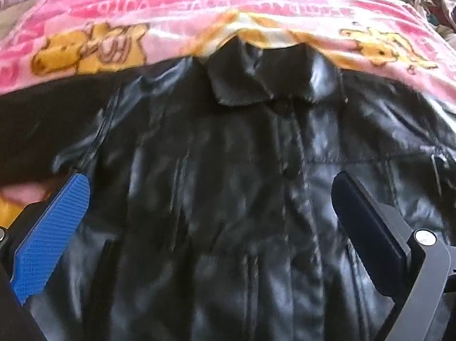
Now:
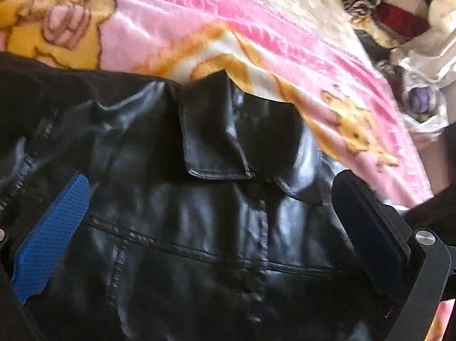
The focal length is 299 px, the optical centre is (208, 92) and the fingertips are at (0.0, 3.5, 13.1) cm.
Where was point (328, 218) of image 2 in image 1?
[360, 115]
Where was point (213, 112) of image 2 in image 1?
[232, 62]
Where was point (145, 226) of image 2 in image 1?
[197, 145]
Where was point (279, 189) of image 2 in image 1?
[303, 101]
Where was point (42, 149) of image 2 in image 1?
[115, 113]
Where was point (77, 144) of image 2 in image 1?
[138, 105]
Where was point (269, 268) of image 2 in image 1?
[308, 160]
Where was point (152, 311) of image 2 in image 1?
[210, 204]
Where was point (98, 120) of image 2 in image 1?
[149, 88]
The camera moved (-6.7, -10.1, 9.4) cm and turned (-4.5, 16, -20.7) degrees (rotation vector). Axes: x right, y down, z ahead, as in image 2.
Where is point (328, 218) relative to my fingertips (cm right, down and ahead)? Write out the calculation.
Match in image 1: (360, 115)
Lens distortion: too large to triangulate
Depth ≈ 32.0 cm
Right of the camera ≈ 14.7 cm
Down from the camera ≈ 15.4 cm
Offset = (right, down, depth) − fingertips = (14.7, 15.4, 32.0) − (0.0, 3.5, 13.1) = (14.7, 11.9, 18.9) cm
Is that point where the fingertips would close? no
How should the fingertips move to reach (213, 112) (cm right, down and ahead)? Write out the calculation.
Match in image 1: (232, 62)
Lens distortion: small
With the camera's turn undone = (232, 62) rotated by (4.5, -16, 20.7) degrees = (163, 33)
Parallax in y = 33 − 112 = -79 px
Pixels from centre = 33 − 92 = -59 px
Depth = (focal length × move down − pixels from centre × move ahead) / parallax = (299 × (-10.1) − (-59) × 9.4) / (-79) = (-3019.9 − (-554.6)) / (-79) = -2465.3 / (-79) = 31.2 cm
Right of the camera = (x − centre x) × depth / focal length = (213 − 208) × 31.2 / 299 = 0.5 cm
Down from the camera = (y − centre y) × depth / focal length = (112 − 92) × 31.2 / 299 = 2.1 cm
Offset = (right, down, depth) − fingertips = (0.5, 2.1, 31.2) − (0.0, 3.5, 13.1) = (0.5, -1.4, 18.1) cm
Is that point where the fingertips would close? no
